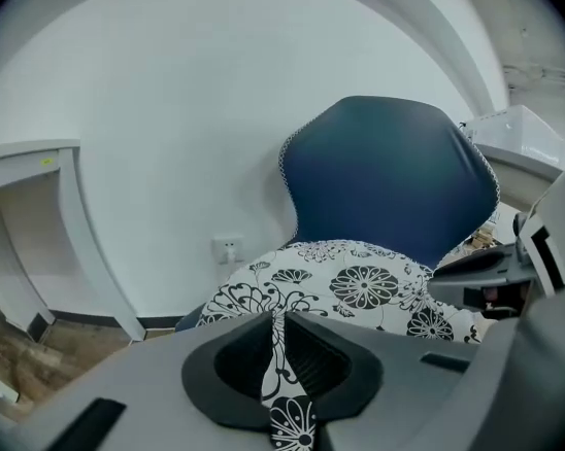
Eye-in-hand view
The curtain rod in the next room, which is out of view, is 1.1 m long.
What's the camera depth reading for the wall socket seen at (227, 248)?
Its depth is about 433mm.
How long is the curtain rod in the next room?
The curtain rod is 1.1 m long.
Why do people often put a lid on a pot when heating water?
A lid keeps the heat in, so the water boils sooner.
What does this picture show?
A wrist or gripper camera looks past its dark jaws at a dark blue chair with a black-and-white floral fabric in front of it, against a white wall.
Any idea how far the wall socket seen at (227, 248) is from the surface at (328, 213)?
About 295mm.
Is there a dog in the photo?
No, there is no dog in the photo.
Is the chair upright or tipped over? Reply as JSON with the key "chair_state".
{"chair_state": "upright"}
